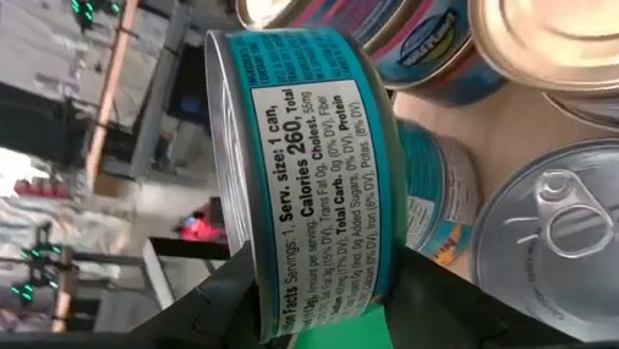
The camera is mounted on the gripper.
Question: Between the point at (152,80) and the teal tin at (300,173), which is nearer the lens?
Answer: The teal tin at (300,173)

Question: depth check: the point at (45,261) beyond the point at (477,254)? True or false?
Answer: True

Question: The teal tin at (300,173) is how far from the point at (477,254)? (in m)
Answer: 0.12 m

